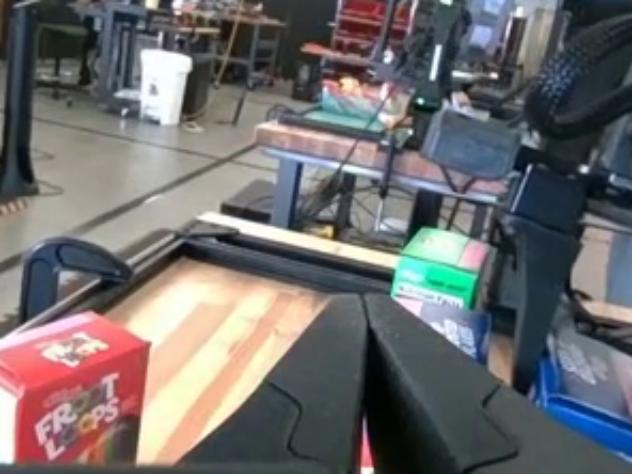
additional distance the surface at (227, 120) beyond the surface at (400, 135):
4.05 meters
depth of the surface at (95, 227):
3.34 meters
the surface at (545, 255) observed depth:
0.27 meters
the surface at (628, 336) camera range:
0.72 meters
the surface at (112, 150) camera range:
4.84 meters
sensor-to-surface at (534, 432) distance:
0.07 meters
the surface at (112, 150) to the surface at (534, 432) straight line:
5.04 meters
